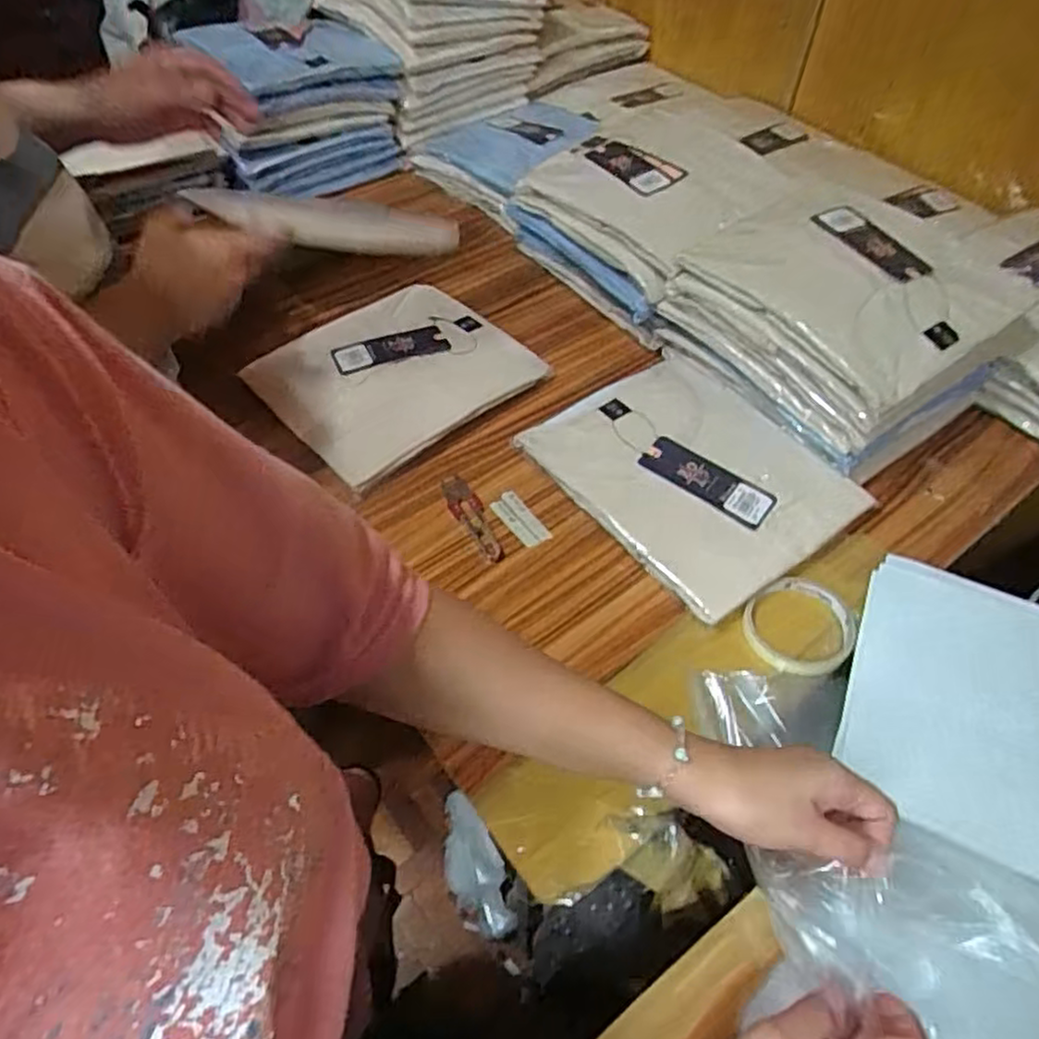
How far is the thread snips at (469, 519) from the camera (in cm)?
62.8
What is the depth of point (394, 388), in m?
0.71
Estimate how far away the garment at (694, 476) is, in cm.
64.6
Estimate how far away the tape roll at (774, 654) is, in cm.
54.9
